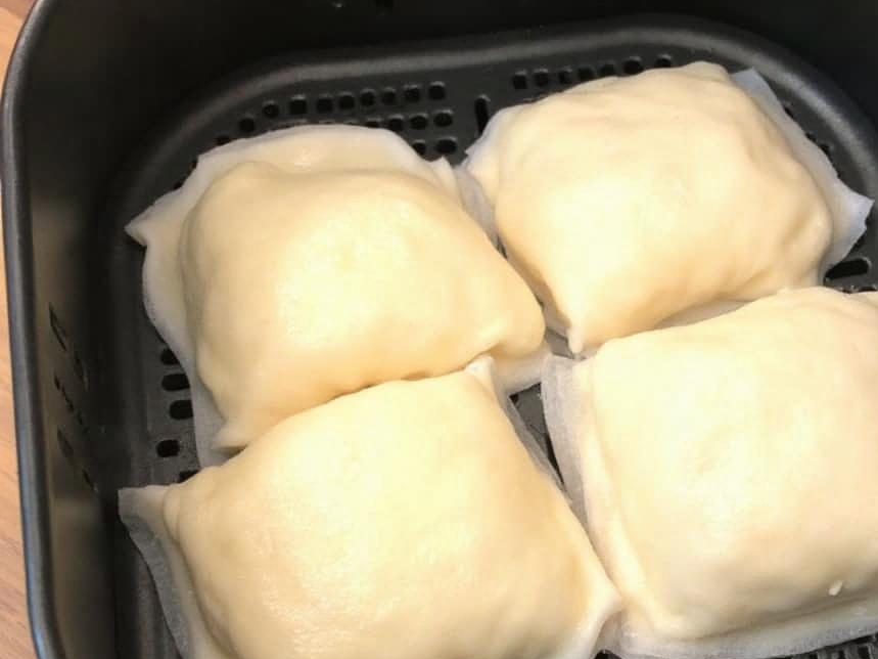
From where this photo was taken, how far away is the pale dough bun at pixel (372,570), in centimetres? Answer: 39.2
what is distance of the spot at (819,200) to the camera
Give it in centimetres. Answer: 45.3
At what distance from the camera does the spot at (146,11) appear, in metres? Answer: 0.440
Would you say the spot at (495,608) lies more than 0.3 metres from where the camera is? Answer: Yep.
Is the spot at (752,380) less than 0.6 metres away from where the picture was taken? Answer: Yep.
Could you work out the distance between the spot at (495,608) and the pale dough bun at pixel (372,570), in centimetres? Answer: 2.9
